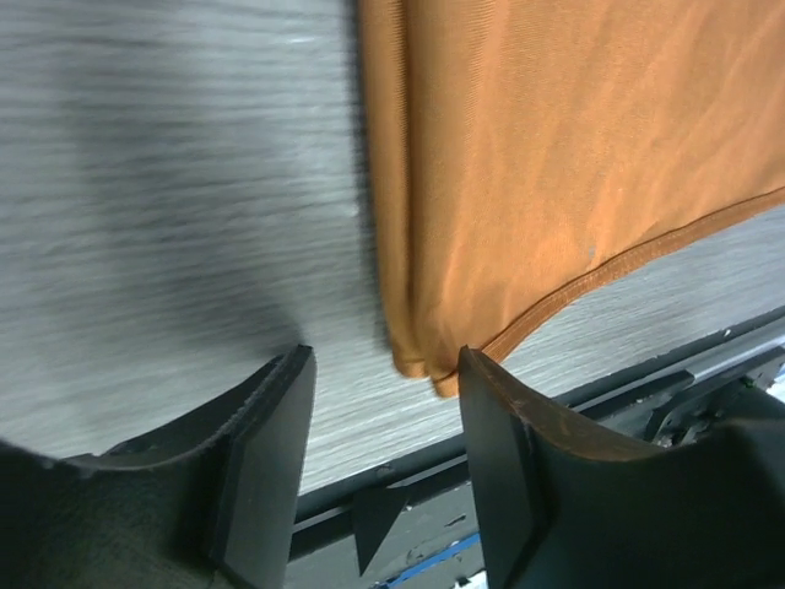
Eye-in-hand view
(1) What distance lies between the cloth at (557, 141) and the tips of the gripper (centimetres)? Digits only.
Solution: 9.3
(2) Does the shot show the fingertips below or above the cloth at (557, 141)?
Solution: below
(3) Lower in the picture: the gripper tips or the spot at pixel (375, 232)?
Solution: the gripper tips
